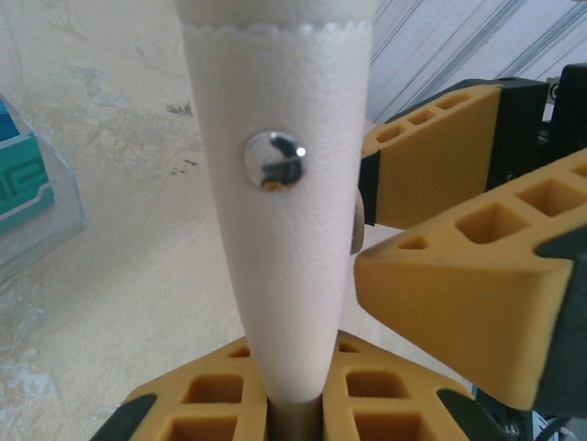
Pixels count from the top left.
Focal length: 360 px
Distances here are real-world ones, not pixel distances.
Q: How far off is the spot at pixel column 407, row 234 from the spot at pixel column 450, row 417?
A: roughly 0.036 metres
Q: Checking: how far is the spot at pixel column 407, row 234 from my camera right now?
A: I'd say 0.079 metres.
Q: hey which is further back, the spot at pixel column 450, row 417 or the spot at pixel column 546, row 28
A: The more distant is the spot at pixel column 546, row 28.
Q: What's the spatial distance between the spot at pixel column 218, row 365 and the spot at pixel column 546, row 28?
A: About 0.652 metres apart.
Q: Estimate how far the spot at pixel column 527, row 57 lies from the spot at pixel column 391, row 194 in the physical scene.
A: Close to 0.566 metres.
